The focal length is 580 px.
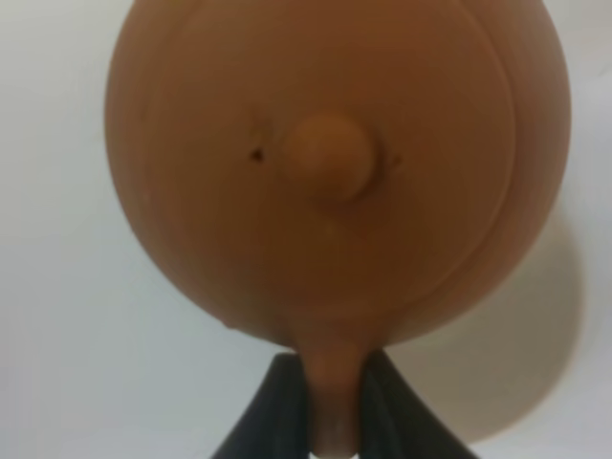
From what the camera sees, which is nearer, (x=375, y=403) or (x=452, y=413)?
(x=375, y=403)

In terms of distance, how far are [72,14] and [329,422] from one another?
7.37 inches

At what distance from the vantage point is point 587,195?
0.213m

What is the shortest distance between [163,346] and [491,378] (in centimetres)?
12.7

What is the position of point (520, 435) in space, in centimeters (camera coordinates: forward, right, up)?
(22.5, 8.1, -7.9)

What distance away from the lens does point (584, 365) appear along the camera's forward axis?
221 millimetres

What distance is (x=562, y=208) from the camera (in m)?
0.213

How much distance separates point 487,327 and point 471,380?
2.1 cm

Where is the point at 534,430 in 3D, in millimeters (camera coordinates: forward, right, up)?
(225, 86, -77)

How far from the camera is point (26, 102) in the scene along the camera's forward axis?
8.86 inches

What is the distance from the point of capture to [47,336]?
0.234m

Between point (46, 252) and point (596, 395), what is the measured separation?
218mm

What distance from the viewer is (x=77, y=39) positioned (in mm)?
221

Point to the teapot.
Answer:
[336, 163]

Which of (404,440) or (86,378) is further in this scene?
(86,378)

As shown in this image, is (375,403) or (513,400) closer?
(375,403)

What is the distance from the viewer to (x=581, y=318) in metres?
0.218

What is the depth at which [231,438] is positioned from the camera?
85 millimetres
